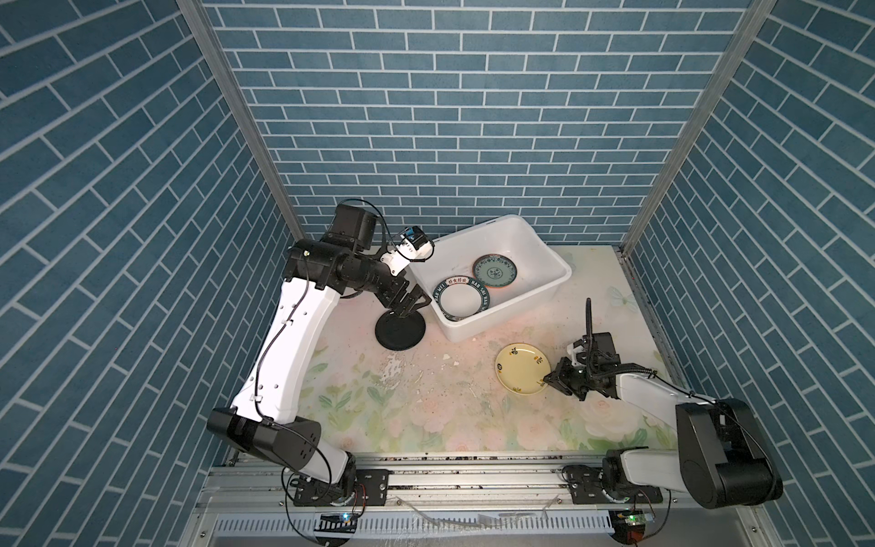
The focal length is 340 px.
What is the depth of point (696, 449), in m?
0.439
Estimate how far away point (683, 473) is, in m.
0.467
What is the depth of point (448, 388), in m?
0.901
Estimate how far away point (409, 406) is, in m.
0.869
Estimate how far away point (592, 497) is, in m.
0.736
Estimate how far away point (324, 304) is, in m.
0.450
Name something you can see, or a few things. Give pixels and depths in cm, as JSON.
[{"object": "green rim plate", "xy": [459, 298], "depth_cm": 106.8}]
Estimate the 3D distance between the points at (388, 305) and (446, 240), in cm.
49.3
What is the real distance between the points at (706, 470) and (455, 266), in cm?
84.9
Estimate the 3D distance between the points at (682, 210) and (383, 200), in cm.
91.6
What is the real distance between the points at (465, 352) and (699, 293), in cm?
65.7
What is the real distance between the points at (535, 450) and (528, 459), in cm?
3.2
